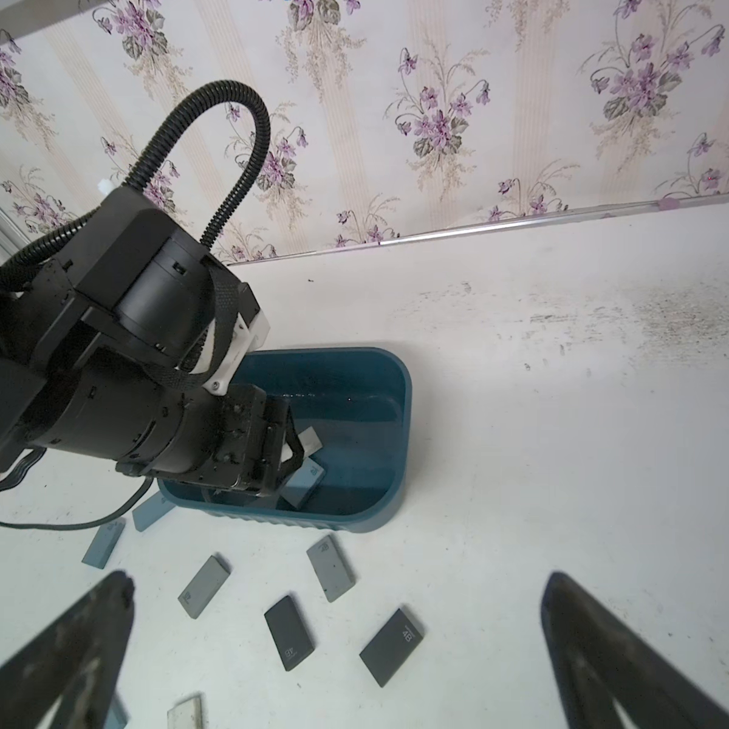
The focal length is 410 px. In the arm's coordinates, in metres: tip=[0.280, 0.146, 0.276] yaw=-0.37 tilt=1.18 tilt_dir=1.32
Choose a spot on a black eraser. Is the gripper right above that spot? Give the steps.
Black eraser: at (291, 636)
Spot straight below the gripper: (440, 687)
Offset right in the picture ~ -0.114 m
Offset up in the picture ~ 0.033 m
Picture right, in the arm's axes = (cos(yaw), sin(yaw)) = (cos(-0.37), sin(-0.37)) = (0.932, -0.362)
Picture up, in the arm's axes = (-sin(yaw), cos(yaw)) = (0.362, 0.932)
Move = offset right * picture right + offset up * picture up = -0.114 * (0.932, -0.362) + 0.033 * (0.362, 0.932) = (-0.094, 0.072) m
Goal = tip + move = (0.280, 0.146) + (-0.094, 0.072) = (0.186, 0.218) m
Distance to move = sqrt((-0.094)**2 + 0.072**2) = 0.118 m
Lined up (within 0.02 m)? 0.118 >= 0.02, so no
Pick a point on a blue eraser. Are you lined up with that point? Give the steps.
Blue eraser: at (109, 533)
Spot straight below the gripper: (440, 687)
Offset right in the picture ~ -0.329 m
Offset up in the picture ~ 0.129 m
Picture right, in the arm's axes = (cos(yaw), sin(yaw)) = (cos(-0.37), sin(-0.37)) = (0.932, -0.362)
Picture up, in the arm's axes = (-sin(yaw), cos(yaw)) = (0.362, 0.932)
Move = offset right * picture right + offset up * picture up = -0.329 * (0.932, -0.362) + 0.129 * (0.362, 0.932) = (-0.260, 0.239) m
Goal = tip + move = (0.280, 0.146) + (-0.260, 0.239) = (0.020, 0.385) m
Distance to move = sqrt((-0.260)**2 + 0.239**2) = 0.353 m
Lined up (within 0.02 m)? 0.353 >= 0.02, so no
